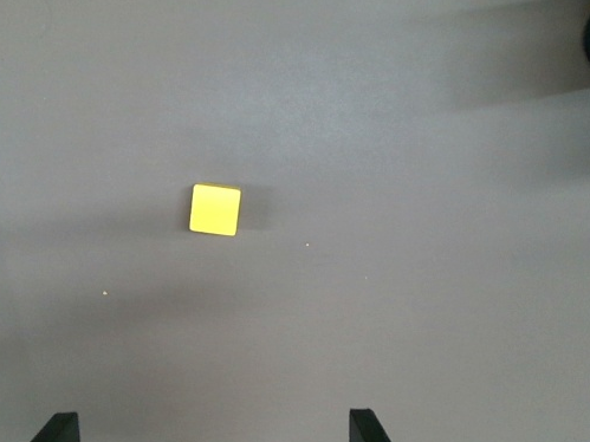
**Question:** Find the distance between the block and the camera. No need to be exact. Say it as you would aloud.
**Answer:** Four hundred seventy-eight millimetres.

